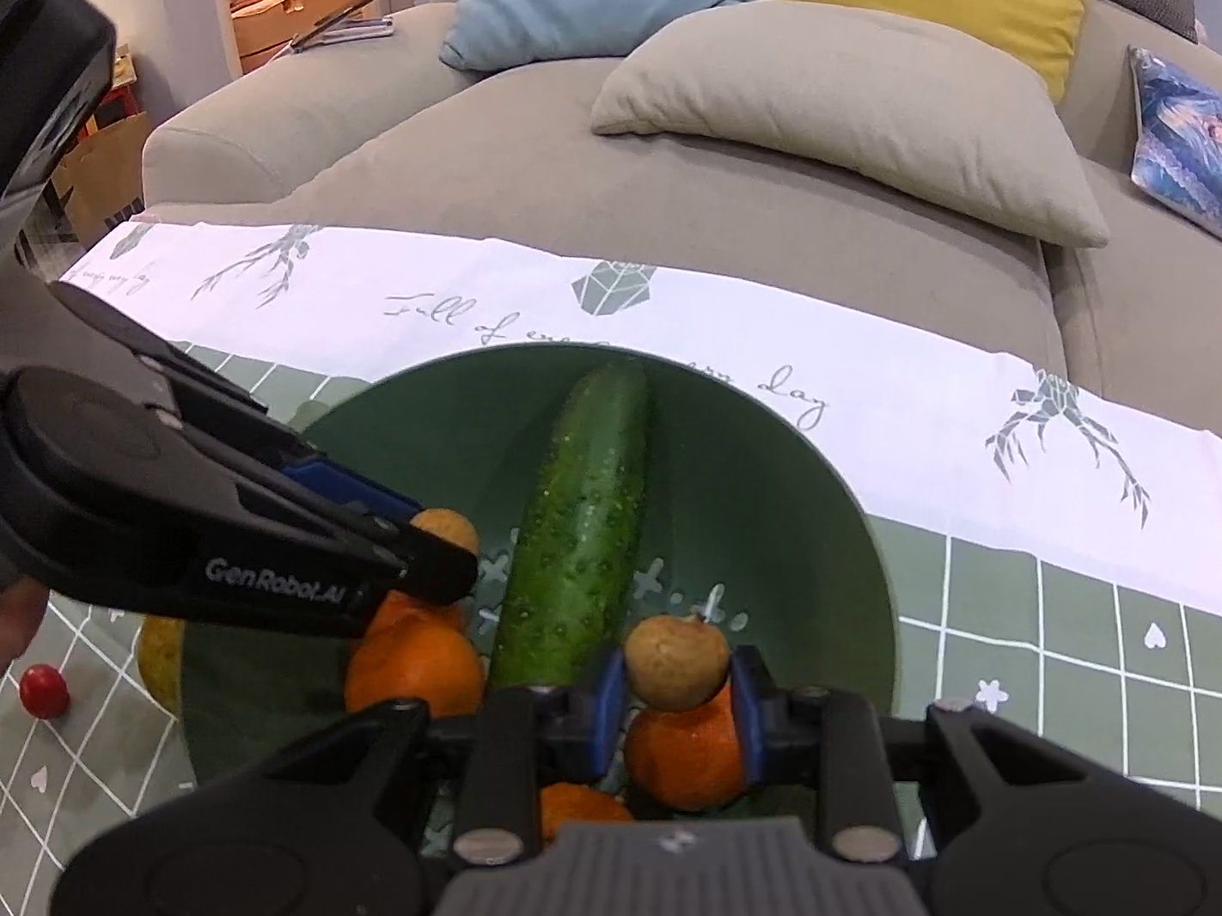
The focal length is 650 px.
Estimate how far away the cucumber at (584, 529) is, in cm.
19.4
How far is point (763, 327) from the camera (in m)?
0.360
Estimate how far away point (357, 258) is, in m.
0.402
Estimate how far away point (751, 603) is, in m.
0.231
